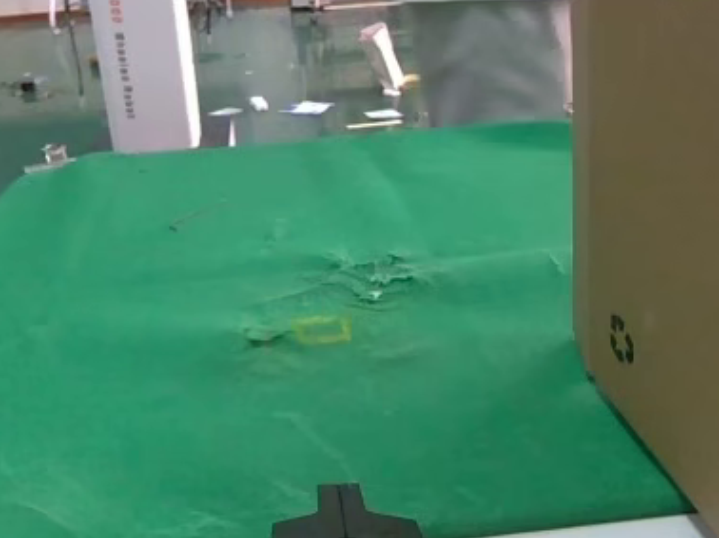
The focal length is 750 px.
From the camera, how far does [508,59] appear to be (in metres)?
1.069

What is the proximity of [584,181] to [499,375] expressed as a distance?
12.4cm

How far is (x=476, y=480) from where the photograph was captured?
36.2cm

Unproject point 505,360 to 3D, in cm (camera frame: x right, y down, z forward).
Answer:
(8.4, 5.3, 45.0)

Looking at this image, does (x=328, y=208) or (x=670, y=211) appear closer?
(x=670, y=211)

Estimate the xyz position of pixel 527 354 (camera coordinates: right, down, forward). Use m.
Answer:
(0.098, 0.050, 0.453)

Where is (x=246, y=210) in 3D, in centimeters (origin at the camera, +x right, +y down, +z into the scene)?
(-10.1, -5.3, 65.7)

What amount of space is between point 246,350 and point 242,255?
0.437 feet

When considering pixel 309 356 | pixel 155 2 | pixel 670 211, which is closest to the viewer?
pixel 670 211

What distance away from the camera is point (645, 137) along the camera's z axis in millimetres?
312

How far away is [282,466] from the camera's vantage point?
0.373 metres

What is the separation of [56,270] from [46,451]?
214mm

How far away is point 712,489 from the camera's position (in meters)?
0.314

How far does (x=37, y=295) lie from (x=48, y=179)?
23.8 centimetres

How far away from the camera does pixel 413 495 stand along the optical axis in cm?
35.3

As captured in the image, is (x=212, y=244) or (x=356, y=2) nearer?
(x=212, y=244)

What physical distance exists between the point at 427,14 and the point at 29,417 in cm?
88.2

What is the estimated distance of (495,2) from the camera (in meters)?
1.047

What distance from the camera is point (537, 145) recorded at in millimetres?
784

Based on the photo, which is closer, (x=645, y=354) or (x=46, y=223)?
(x=645, y=354)

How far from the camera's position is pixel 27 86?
3.962m

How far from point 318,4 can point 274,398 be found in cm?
500.7

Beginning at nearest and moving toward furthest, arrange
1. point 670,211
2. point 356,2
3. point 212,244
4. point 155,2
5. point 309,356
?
point 670,211
point 309,356
point 212,244
point 155,2
point 356,2
